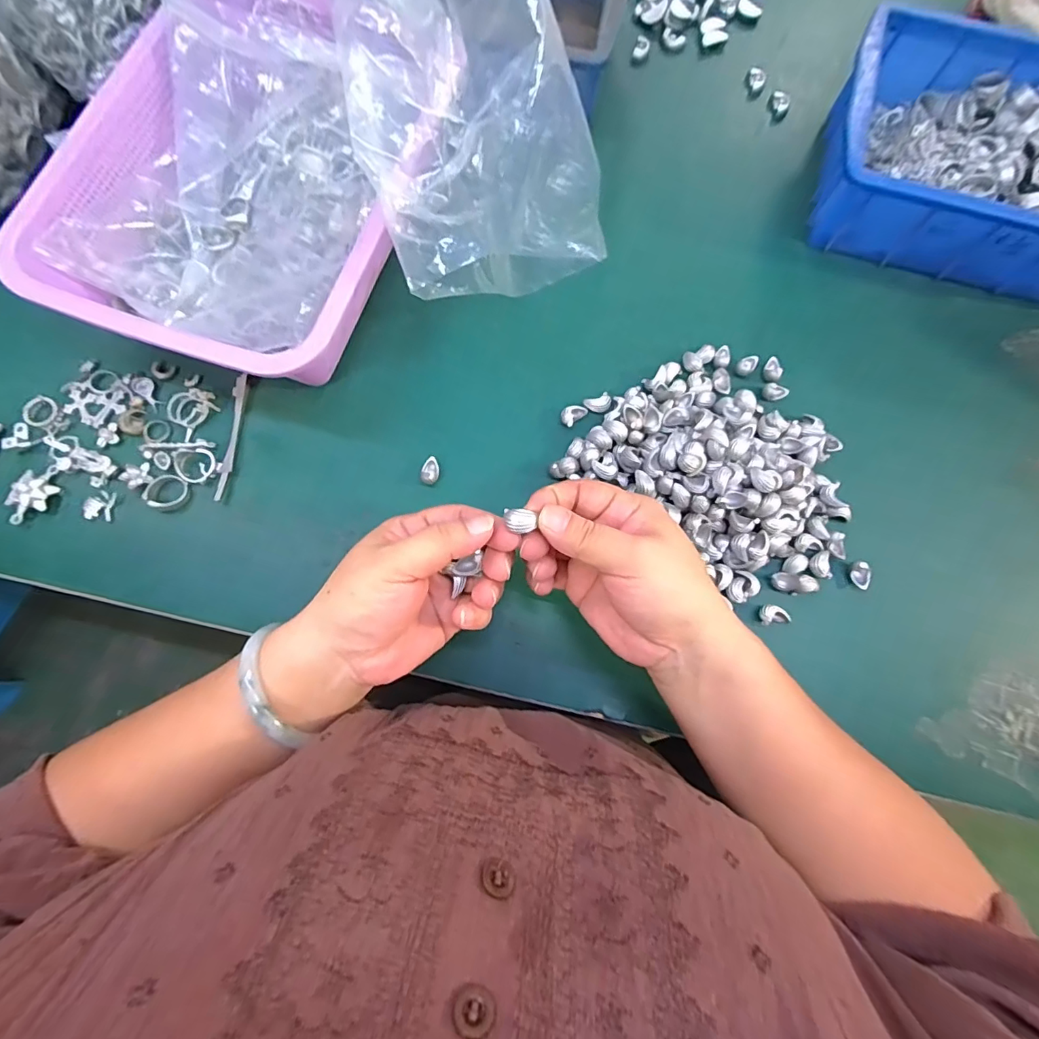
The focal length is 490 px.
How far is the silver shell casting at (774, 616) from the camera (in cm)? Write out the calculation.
Endpoints: (757, 618), (790, 615)
Actual size ≈ 2.2 cm
Size in pixels = sqrt((790 - 757)^2 + (618 - 615)^2) = 33 px
Depth = focal length * actual size / size in pixels = 490 * 2.2 / 33 = 32.7 cm
